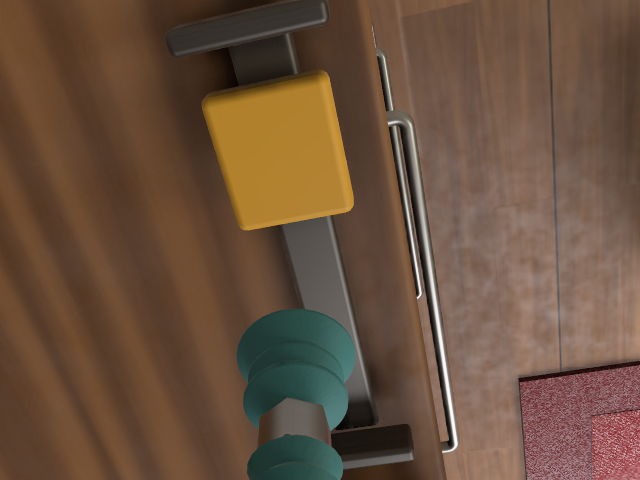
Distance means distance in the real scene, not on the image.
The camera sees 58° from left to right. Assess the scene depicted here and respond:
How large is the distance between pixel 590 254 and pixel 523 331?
25.4cm

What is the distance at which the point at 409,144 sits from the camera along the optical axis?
0.455m

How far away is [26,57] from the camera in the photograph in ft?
0.807

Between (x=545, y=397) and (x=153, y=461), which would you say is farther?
(x=545, y=397)

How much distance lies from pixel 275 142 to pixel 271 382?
0.443 ft

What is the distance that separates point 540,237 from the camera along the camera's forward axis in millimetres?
1341

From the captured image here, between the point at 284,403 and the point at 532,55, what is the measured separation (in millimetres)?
1205

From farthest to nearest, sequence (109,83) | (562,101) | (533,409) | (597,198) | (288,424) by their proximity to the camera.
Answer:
1. (533,409)
2. (597,198)
3. (562,101)
4. (109,83)
5. (288,424)

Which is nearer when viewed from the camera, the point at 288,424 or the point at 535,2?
the point at 288,424

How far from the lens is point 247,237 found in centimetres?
28.3

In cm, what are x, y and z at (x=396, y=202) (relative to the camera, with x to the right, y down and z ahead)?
(3.6, -1.8, 27.3)

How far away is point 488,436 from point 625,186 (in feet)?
2.573

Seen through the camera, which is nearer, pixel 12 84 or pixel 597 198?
pixel 12 84

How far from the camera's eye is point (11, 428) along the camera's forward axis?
13.64 inches

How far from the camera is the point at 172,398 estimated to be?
0.332 metres

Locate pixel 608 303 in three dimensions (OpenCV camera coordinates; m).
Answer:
(0.705, 0.155, 1.419)

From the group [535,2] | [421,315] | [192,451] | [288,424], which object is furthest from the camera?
[421,315]

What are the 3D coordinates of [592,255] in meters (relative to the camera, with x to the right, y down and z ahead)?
(0.638, 0.036, 1.359)

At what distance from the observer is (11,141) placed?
0.864ft

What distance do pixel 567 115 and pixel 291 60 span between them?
1.126 m

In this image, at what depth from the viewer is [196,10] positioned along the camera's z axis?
0.773 feet

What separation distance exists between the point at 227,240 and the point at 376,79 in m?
0.104

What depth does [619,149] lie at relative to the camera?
4.067 ft
